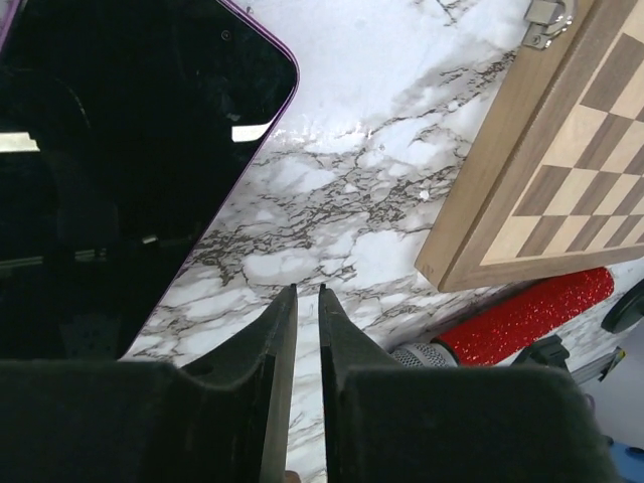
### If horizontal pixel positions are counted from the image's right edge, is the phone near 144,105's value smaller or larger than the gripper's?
larger

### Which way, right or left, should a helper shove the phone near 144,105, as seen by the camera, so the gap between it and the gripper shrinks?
right

